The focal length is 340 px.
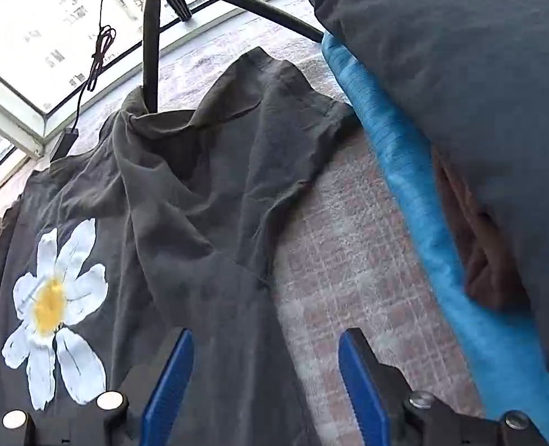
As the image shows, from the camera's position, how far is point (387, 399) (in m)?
0.069

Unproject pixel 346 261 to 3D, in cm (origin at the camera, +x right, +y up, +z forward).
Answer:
(4.4, -2.3, 20.3)

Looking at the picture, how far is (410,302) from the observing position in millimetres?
178

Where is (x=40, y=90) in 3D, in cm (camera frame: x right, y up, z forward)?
(-37.4, 22.2, 43.0)

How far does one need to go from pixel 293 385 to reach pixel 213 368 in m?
0.050

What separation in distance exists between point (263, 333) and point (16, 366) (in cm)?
28.1

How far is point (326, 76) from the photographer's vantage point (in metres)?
0.278

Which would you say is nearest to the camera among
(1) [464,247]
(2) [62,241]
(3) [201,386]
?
(1) [464,247]

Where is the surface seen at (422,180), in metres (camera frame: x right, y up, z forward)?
(0.068, 0.020, 0.148)

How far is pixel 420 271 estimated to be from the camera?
183 mm

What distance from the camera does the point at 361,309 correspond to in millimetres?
187

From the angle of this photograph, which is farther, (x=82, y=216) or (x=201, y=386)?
(x=82, y=216)

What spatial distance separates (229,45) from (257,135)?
0.578 feet

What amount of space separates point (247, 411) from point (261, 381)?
2.0cm

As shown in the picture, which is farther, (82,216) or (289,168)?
(82,216)

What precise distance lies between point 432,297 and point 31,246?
15.71 inches

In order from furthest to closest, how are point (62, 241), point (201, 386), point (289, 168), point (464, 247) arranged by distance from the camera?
1. point (62, 241)
2. point (289, 168)
3. point (201, 386)
4. point (464, 247)

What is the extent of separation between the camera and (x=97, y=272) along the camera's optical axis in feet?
0.853

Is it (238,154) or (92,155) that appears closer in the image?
(238,154)

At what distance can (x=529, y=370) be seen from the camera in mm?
89

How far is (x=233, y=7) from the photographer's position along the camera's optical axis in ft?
1.269

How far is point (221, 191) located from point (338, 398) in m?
0.161

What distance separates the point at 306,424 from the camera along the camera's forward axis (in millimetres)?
167
